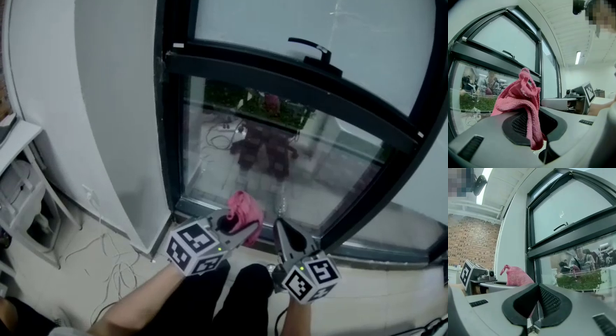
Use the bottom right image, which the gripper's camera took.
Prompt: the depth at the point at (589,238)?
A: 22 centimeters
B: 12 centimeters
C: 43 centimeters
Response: A

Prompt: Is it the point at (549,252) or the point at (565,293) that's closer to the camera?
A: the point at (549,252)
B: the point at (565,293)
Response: B

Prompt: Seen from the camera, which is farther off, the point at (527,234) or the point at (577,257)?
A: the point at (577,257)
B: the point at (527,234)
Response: B

